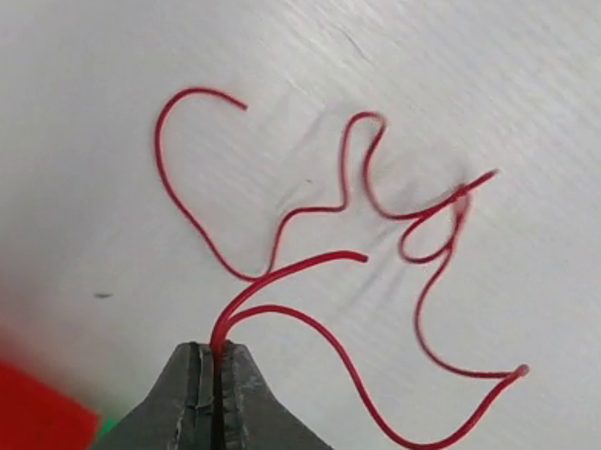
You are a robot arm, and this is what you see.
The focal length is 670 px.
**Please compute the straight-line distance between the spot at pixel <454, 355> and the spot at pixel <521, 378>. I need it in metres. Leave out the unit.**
0.030

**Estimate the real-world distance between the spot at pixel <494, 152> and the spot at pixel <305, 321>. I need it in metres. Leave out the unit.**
0.093

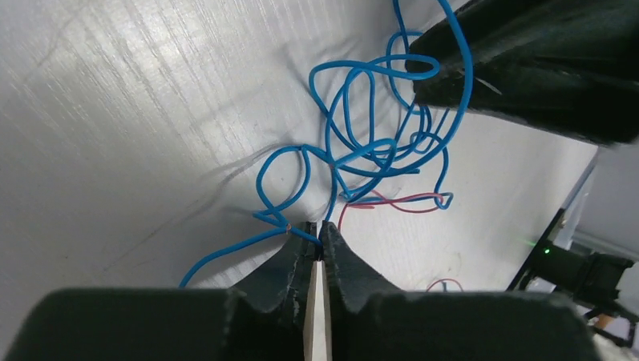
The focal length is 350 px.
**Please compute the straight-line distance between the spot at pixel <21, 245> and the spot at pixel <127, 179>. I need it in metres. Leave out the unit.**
0.029

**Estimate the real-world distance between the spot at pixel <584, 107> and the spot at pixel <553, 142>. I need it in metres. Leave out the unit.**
0.340

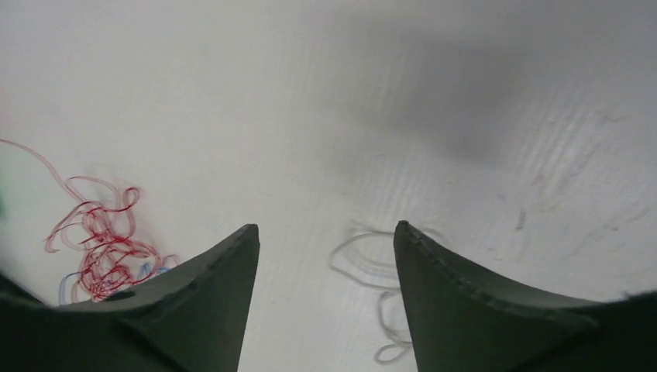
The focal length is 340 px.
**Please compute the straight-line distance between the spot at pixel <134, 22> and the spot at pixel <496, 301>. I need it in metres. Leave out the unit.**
0.275

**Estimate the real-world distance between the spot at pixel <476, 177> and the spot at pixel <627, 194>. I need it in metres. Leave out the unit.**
0.066

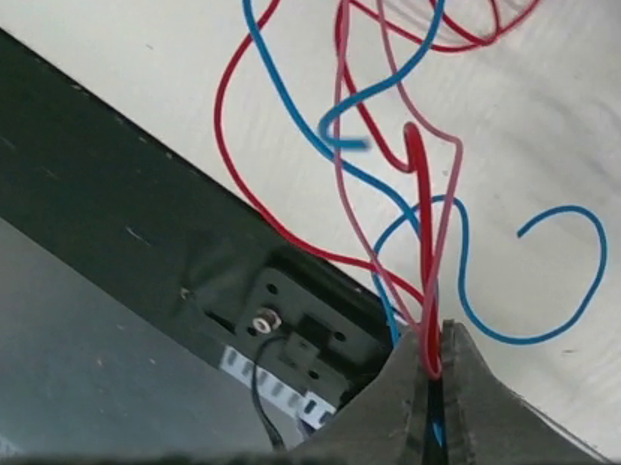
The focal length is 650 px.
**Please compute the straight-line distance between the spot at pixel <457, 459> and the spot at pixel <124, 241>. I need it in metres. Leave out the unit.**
0.322

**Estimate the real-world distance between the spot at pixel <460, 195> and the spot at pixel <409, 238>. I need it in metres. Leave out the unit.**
0.034

